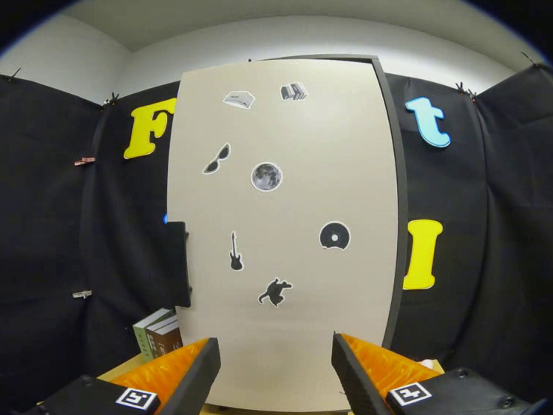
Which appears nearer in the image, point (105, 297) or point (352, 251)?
point (352, 251)

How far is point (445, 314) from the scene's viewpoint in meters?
0.639

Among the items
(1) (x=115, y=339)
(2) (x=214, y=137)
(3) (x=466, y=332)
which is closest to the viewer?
(2) (x=214, y=137)

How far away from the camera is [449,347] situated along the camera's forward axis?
0.616m

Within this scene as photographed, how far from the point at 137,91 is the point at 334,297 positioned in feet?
4.163

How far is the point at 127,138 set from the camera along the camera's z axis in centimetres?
88.1

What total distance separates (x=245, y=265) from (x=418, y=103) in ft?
2.932

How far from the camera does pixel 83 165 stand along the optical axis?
0.845 meters

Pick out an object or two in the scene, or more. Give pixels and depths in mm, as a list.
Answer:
- dark handle [178,262]: 323 mm

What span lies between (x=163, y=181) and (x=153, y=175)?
5.8 cm

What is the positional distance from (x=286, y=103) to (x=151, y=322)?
651 mm

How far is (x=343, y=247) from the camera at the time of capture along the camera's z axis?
0.972 feet

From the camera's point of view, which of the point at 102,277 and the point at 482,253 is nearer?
the point at 482,253

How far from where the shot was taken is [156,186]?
2.784ft

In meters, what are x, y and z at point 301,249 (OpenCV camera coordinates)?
(0.032, 0.062, 0.310)

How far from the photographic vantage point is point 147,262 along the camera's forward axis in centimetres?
84.0

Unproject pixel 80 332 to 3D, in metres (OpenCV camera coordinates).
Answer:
(-0.877, 0.587, 0.660)

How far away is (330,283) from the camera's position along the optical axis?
29.7 centimetres
